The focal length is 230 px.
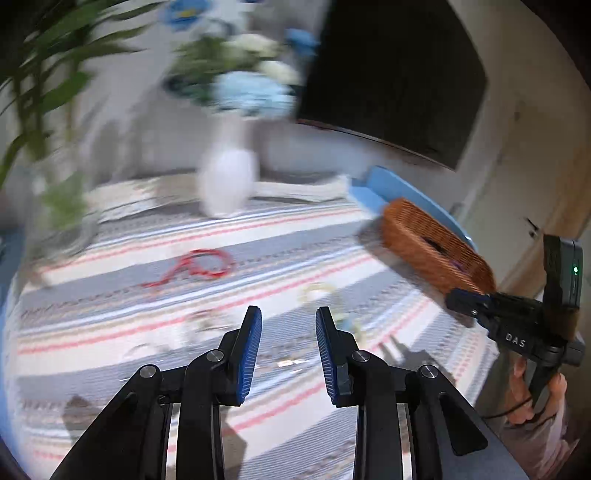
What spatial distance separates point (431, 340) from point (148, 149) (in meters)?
0.553

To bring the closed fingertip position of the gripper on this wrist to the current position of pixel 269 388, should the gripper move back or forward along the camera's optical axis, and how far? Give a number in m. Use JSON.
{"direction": "forward", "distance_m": 0.056}

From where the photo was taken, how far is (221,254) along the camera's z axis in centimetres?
29.6

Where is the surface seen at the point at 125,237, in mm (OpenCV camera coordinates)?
(-238, -21, 265)

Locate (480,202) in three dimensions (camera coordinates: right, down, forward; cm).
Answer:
(192.3, -50.3, 167.5)

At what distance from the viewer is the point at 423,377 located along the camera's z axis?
0.061 meters

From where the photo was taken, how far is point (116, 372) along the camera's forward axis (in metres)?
0.146

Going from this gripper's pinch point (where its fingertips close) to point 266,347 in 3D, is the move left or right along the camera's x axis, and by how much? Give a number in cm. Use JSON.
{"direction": "left", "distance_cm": 2.5}

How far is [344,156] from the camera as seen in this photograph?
576mm

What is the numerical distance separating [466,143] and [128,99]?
1208 mm

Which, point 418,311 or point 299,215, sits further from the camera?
point 299,215

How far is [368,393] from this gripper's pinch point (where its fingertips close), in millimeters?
77

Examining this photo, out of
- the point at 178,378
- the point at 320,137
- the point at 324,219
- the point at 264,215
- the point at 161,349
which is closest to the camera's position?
the point at 178,378

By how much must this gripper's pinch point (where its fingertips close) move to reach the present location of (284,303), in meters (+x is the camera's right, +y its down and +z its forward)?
(-0.008, 0.026, 0.135)

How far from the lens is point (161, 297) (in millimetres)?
224

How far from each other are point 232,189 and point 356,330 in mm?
253

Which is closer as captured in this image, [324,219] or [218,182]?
[218,182]

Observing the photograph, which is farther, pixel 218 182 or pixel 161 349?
pixel 218 182

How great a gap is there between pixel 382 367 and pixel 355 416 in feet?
0.546

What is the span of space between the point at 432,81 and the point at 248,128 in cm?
53.4

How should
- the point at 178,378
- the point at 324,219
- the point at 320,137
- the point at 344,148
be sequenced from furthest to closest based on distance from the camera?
1. the point at 344,148
2. the point at 320,137
3. the point at 324,219
4. the point at 178,378

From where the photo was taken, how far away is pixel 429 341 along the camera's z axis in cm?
27.0

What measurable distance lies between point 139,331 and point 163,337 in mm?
28

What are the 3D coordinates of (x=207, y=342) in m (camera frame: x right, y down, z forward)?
(-0.083, 0.090, 0.205)

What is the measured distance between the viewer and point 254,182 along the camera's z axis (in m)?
0.335

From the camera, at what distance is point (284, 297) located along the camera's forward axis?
10.74 inches

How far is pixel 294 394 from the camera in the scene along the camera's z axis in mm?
187
